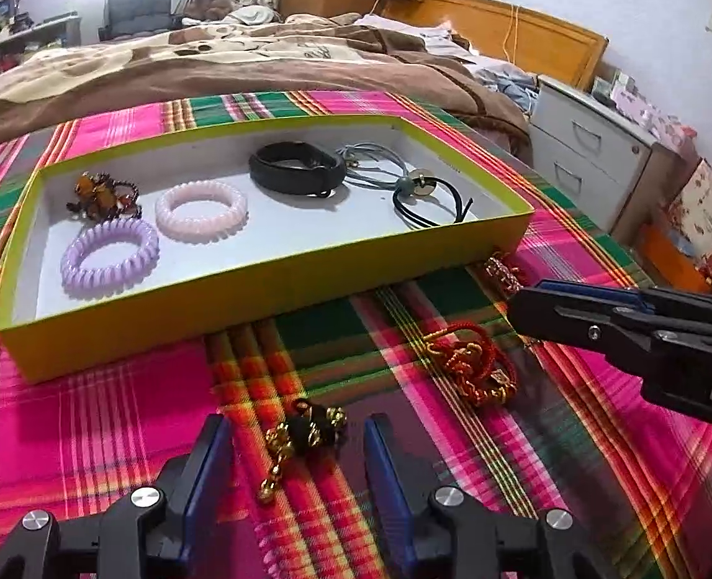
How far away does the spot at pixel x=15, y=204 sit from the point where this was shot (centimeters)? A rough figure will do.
around 19 centimeters
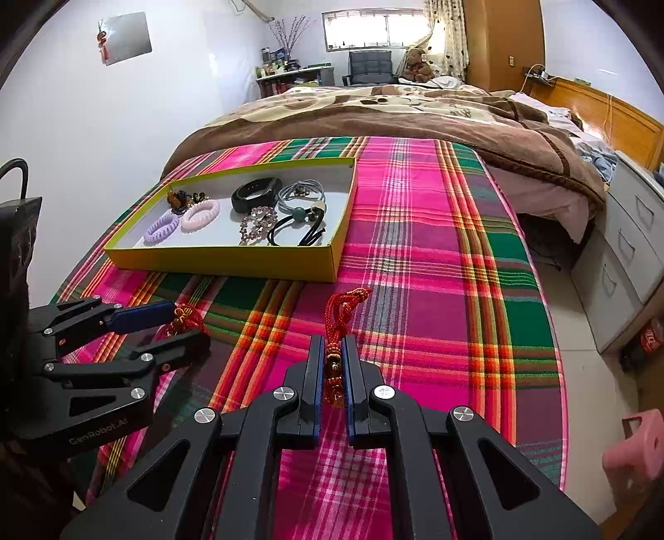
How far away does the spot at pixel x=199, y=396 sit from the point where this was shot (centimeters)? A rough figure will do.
around 13 centimeters
